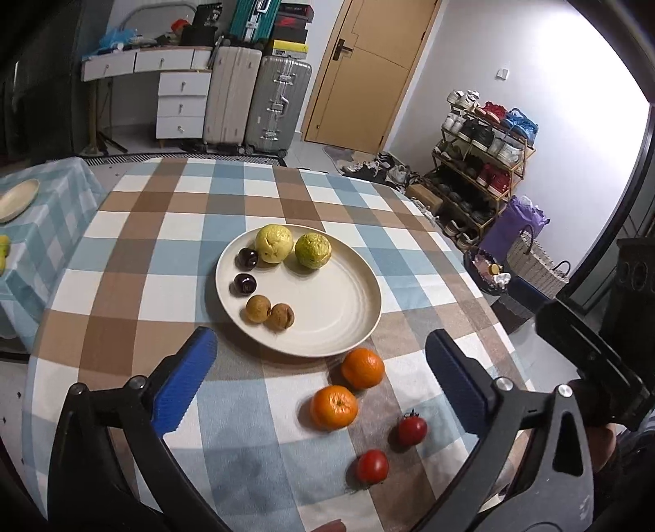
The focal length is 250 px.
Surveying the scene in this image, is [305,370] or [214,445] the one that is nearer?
[214,445]

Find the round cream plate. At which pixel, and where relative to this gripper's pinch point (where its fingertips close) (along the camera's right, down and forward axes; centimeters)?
[351, 323], offset (3.7, 4.4, 16.2)

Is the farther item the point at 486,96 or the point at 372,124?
the point at 372,124

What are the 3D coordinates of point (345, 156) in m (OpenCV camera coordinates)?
(0.241, -0.971, 2.323)

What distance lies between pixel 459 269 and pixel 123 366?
1.886ft

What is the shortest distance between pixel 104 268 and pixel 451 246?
1.747 meters

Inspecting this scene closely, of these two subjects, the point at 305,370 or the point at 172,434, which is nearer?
the point at 172,434

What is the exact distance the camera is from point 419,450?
0.621 ft

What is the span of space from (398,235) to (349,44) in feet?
7.335

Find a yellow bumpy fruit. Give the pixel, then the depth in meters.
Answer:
[274, 243], 0.295 meters

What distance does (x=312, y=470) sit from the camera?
159mm

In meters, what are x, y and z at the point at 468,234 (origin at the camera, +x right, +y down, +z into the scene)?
(1.054, -0.156, 1.579)

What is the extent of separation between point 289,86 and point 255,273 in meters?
1.622

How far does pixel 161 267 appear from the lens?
0.268m

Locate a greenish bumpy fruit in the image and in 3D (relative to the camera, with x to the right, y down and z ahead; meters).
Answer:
(312, 251), at (-0.010, -0.007, 0.308)

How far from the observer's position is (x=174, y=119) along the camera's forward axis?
1.320 meters

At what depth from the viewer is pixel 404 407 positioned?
0.745 ft

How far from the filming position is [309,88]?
6.371ft

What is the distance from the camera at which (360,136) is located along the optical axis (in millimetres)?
2492

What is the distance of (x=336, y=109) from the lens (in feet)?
7.149
